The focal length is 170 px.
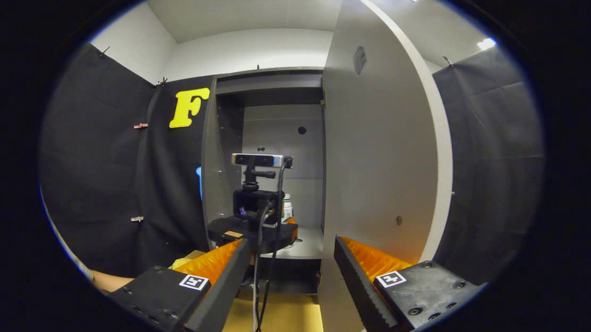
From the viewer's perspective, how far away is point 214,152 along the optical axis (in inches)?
18.56

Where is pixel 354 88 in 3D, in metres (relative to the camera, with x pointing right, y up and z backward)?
(0.078, 0.114, -0.191)

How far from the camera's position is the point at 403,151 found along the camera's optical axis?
101 millimetres

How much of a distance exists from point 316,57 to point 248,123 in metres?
0.77

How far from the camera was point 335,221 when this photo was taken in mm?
300

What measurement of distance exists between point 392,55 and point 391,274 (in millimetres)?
167

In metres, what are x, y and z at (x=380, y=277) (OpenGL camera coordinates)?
(0.047, -0.069, -0.065)

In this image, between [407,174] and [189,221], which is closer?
[407,174]

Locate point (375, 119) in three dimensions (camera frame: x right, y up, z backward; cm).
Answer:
(7.7, 5.1, -14.4)

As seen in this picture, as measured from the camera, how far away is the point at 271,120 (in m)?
0.72

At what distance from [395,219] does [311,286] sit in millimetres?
571

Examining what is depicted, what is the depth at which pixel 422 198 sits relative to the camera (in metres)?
0.08

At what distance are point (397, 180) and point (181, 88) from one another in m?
1.23

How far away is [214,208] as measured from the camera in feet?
1.52

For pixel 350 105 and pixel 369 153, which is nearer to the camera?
pixel 369 153

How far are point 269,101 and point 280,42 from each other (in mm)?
821

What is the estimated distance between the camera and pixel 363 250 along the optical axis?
109 millimetres

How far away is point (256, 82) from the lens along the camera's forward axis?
16.98 inches

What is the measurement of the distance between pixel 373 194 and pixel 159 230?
1130 millimetres

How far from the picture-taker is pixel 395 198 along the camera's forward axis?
110mm

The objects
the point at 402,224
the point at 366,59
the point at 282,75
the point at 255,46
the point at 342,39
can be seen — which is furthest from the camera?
the point at 255,46

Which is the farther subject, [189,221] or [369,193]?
[189,221]

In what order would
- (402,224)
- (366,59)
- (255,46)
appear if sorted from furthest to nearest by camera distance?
(255,46)
(366,59)
(402,224)
